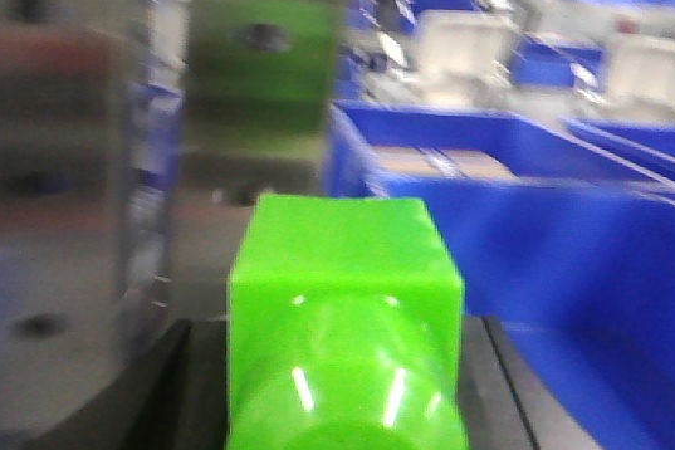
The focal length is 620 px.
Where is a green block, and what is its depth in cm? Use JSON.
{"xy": [346, 287], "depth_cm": 8.8}
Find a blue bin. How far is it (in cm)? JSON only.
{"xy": [616, 324], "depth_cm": 65.0}
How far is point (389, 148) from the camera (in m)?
1.01
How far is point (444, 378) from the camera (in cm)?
8.3
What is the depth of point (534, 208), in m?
0.61
